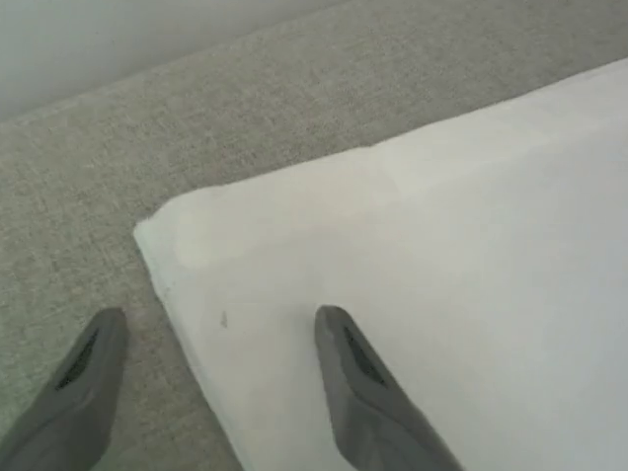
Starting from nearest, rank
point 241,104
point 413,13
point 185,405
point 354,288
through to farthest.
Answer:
1. point 185,405
2. point 354,288
3. point 241,104
4. point 413,13

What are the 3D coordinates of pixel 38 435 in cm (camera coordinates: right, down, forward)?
(-4.1, 3.0, 6.7)

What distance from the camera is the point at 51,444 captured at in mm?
66

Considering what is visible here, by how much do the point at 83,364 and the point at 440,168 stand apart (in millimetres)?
114

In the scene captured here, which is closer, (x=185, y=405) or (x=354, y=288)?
(x=185, y=405)

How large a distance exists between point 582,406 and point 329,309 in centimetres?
6.9

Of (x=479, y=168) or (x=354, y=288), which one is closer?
(x=354, y=288)

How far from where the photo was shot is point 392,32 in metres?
0.18

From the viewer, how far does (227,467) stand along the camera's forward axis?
3.91 inches

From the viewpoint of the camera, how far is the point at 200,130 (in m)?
0.15

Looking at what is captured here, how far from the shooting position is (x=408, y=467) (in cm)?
6.8

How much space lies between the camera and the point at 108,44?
0.23m

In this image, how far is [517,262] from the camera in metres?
0.14

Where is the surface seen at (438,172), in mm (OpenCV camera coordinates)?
(36, -18, 152)

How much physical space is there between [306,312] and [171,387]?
37 mm

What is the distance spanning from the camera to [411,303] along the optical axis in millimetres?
130

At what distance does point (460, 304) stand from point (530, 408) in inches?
1.13

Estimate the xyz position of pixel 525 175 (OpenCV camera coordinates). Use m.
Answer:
(0.062, -0.018, 0.156)

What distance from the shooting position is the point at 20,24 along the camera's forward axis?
7.71 inches

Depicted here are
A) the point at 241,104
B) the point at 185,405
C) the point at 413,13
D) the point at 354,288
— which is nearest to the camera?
the point at 185,405

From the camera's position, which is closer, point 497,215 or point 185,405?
point 185,405

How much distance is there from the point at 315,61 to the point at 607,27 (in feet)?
0.38

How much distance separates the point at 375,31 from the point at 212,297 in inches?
4.57
